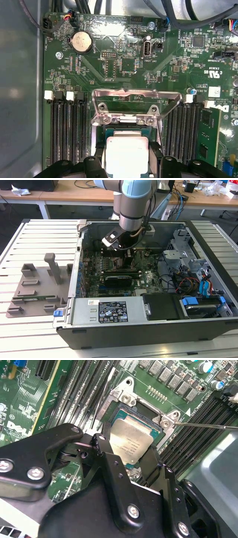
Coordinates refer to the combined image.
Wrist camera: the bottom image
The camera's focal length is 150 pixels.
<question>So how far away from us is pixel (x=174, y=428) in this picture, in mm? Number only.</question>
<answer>153</answer>
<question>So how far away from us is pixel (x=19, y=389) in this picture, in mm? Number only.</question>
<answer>137</answer>
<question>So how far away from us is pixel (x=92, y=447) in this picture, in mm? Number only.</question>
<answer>105</answer>
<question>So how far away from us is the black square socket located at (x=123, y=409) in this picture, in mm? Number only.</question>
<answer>140</answer>
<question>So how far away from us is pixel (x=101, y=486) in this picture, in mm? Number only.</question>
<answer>75</answer>
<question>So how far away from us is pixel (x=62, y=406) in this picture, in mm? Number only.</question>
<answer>142</answer>
